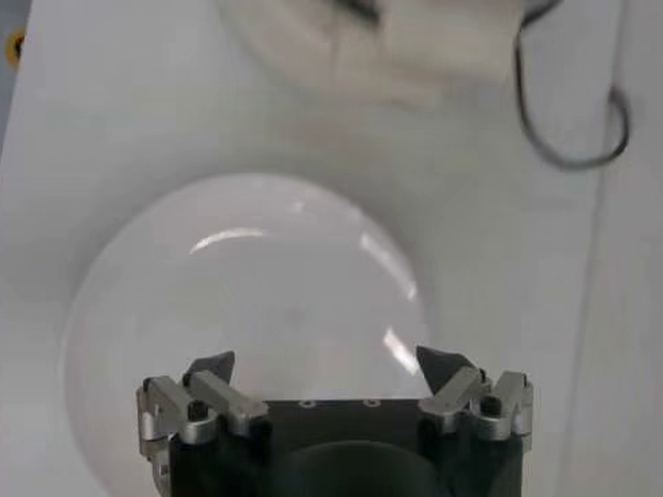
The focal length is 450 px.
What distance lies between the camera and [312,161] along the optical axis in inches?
16.40

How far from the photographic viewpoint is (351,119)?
0.430 meters

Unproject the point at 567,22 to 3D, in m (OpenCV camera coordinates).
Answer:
(0.266, -0.254, 0.516)

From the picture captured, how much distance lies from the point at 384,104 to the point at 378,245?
0.466ft

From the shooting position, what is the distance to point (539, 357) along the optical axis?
0.498 metres

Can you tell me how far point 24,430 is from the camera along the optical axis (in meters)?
0.336

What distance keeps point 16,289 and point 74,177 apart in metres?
0.100

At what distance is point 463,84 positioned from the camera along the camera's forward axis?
1.549ft

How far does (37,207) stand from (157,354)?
0.152 meters

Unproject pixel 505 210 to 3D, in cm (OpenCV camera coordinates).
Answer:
(18.6, -4.1, 48.5)

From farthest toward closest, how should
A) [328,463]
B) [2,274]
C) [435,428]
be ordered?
[2,274] > [435,428] > [328,463]

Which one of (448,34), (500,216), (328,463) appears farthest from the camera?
(500,216)

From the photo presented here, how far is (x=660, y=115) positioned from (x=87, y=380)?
0.673 metres

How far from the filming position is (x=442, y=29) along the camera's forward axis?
237mm

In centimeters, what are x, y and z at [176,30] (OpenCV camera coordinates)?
(-13.4, -18.8, 37.9)

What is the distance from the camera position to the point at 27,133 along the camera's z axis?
34.1cm

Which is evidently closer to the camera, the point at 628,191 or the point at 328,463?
the point at 328,463

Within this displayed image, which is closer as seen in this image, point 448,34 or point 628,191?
point 448,34

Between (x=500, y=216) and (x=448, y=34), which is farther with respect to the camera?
(x=500, y=216)

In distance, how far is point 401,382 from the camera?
42.2 cm

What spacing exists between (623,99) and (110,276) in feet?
1.913

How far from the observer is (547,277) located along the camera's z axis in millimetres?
501

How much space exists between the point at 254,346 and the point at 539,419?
33.1 cm
